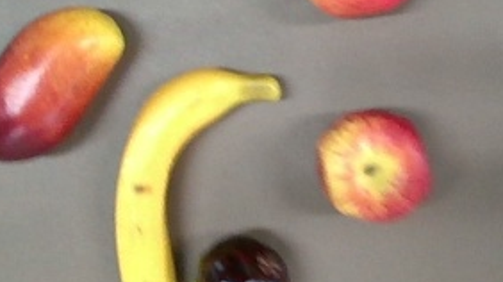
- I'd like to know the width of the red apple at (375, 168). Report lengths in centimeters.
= 6.6
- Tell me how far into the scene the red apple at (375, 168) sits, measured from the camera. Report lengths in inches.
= 16.2
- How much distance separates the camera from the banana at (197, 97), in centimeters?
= 44.7
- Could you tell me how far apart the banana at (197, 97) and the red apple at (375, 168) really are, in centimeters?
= 12.4
